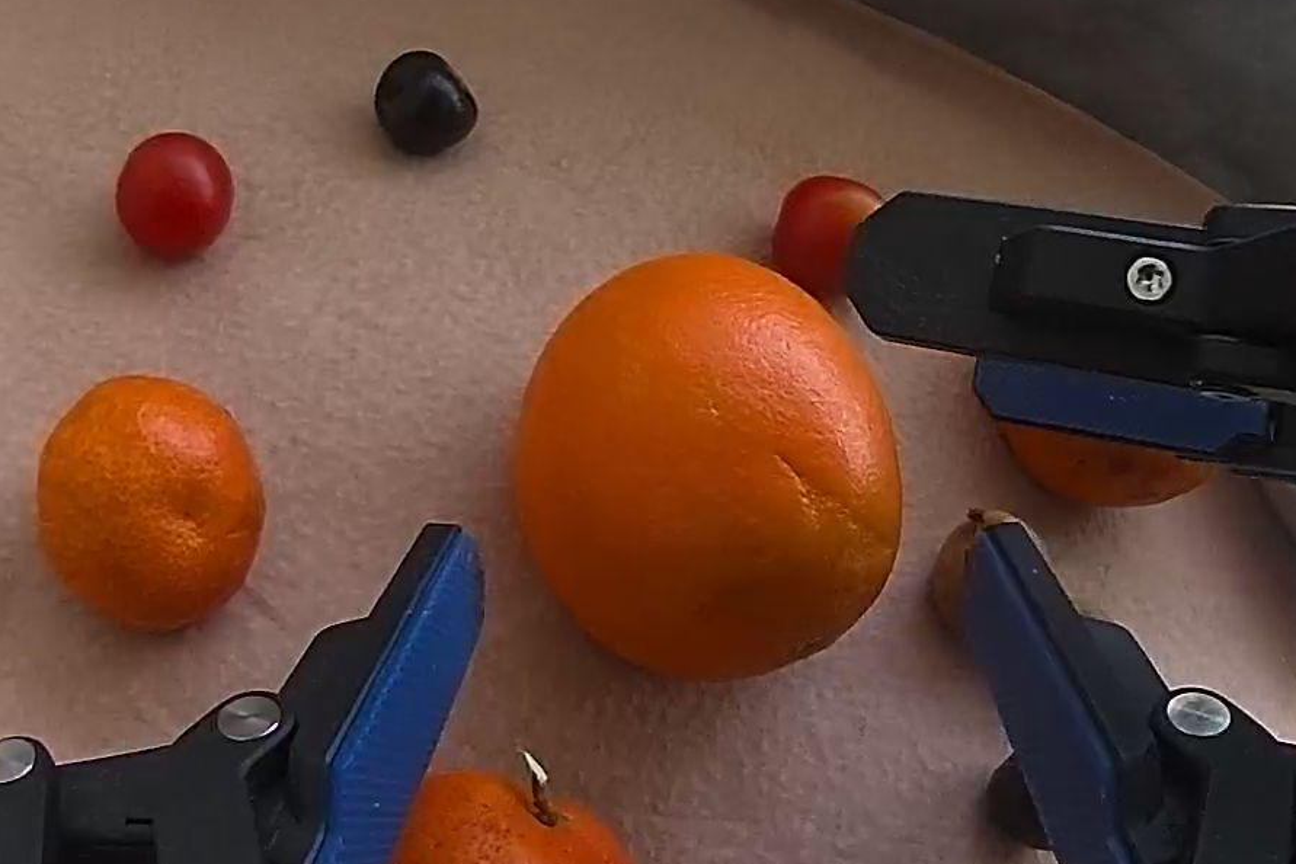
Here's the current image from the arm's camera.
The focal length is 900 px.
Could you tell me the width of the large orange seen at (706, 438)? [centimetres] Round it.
The breadth of the large orange seen at (706, 438) is about 6 cm.

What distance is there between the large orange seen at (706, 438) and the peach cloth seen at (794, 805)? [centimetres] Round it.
The peach cloth seen at (794, 805) lies at a distance from the large orange seen at (706, 438) of about 8 cm.

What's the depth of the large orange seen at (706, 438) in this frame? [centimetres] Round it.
The large orange seen at (706, 438) sits 12 cm from the camera.

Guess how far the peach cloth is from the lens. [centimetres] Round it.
The depth at the peach cloth is 14 cm.

